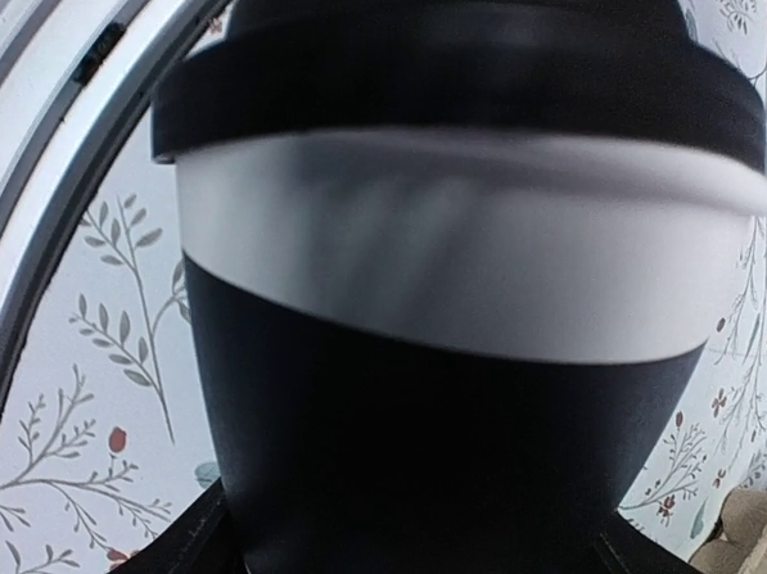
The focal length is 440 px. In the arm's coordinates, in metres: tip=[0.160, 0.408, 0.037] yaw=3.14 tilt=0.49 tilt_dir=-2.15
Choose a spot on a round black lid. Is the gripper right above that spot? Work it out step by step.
Round black lid: pixel (556, 44)
Spot straight below the gripper: (366, 438)
Gap right in the picture ≈ -0.001 m
Gap up in the picture ≈ 0.072 m
Picture right, in the arm's axes = (cos(yaw), sin(yaw)) = (cos(3.14), sin(3.14)) = (-1.000, 0.002)
Picture up, in the arm's axes = (-sin(yaw), cos(yaw)) = (-0.002, -1.000)
Move = gap right × picture right + gap up × picture up = -0.001 × (-1.000, 0.002) + 0.072 × (-0.002, -1.000) = (0.001, -0.072) m
Goal = tip + move = (0.160, 0.408) + (0.001, -0.072) = (0.161, 0.336) m
Length of the move = √(0.001² + (-0.072)²) = 0.072 m
Lined up (within 0.02 m)? 0.072 ≥ 0.02, so no
